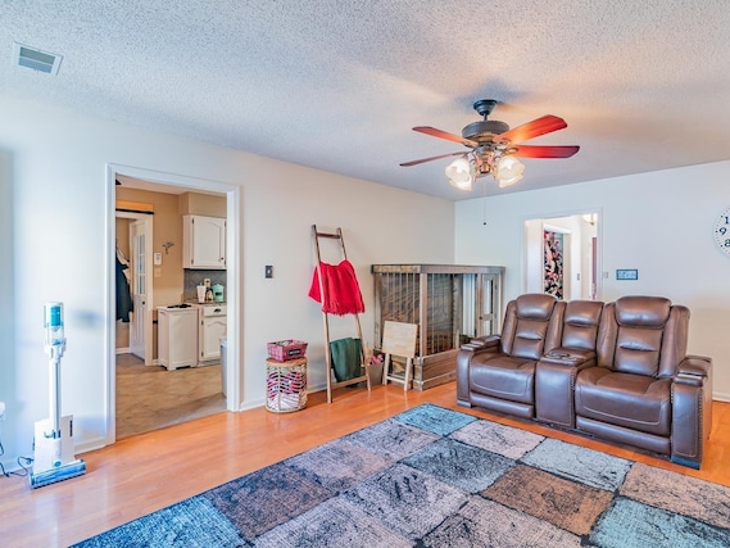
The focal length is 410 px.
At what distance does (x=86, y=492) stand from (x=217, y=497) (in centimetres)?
81

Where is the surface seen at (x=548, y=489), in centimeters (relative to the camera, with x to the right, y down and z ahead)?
(111, 130, 241)

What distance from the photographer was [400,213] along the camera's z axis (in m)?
5.55

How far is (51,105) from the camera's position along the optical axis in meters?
2.91

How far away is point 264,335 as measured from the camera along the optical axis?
413 cm

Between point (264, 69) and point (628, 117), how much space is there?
98.7 inches

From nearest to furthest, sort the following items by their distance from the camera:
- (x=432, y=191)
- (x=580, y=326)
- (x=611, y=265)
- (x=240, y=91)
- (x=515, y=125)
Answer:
(x=240, y=91)
(x=515, y=125)
(x=580, y=326)
(x=611, y=265)
(x=432, y=191)

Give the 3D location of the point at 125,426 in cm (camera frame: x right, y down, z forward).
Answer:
(-203, 130, 356)

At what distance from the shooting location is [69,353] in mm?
3019

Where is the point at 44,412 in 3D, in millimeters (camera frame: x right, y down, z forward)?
(-2202, 954, 2912)

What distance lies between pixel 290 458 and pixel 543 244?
483cm

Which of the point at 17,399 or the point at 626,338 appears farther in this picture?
the point at 626,338

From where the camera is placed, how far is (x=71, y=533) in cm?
213

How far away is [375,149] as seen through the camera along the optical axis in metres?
3.73

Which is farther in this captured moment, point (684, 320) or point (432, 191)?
point (432, 191)

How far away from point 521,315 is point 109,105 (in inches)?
156

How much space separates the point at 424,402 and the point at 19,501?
3.08m

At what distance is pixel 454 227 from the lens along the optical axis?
21.2ft

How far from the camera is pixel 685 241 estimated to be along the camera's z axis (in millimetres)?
4228

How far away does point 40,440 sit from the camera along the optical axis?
2699mm

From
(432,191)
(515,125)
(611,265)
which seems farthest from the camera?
(432,191)

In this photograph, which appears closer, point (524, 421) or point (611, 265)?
point (524, 421)

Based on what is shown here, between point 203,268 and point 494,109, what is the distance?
4.92 meters
